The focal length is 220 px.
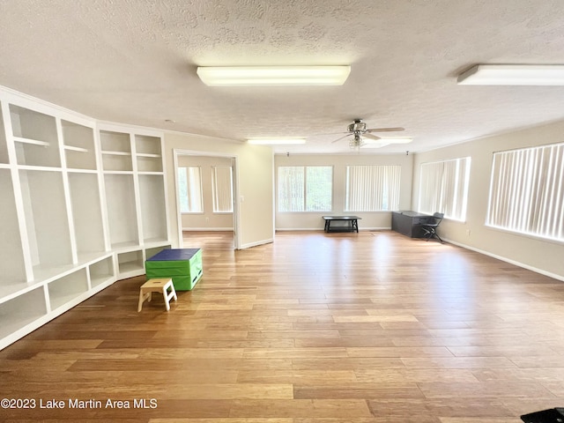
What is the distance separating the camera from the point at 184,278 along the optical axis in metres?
3.06

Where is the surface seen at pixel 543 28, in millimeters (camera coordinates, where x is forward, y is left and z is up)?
(1342, -1614, 1129)

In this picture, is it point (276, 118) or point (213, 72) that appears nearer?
point (213, 72)

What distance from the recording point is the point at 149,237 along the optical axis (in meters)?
4.08

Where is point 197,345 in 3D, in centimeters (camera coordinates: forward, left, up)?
(206, 80, -127)

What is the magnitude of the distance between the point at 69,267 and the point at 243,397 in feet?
8.76

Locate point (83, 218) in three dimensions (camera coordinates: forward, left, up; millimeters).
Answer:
(3234, 2958, -111)

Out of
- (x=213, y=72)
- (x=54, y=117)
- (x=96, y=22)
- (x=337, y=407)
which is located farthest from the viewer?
(x=54, y=117)

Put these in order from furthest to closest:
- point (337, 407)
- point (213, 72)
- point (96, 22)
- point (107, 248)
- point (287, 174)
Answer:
point (287, 174) > point (107, 248) > point (213, 72) > point (337, 407) > point (96, 22)

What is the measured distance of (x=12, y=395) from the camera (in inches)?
62.0

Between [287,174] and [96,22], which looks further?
[287,174]

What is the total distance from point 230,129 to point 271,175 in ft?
6.37

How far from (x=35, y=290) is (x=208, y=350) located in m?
2.09

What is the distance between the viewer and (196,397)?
156cm

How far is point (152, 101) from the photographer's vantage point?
2.48 m

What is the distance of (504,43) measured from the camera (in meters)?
1.48

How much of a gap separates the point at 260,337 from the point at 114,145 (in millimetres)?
3796

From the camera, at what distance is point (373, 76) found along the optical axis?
1.93 m

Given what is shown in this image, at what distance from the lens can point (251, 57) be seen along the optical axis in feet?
5.44

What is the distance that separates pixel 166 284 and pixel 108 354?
0.86 metres

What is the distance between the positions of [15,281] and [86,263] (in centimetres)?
66

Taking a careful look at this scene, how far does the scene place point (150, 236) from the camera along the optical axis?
13.4ft

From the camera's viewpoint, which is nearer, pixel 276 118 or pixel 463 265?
pixel 276 118
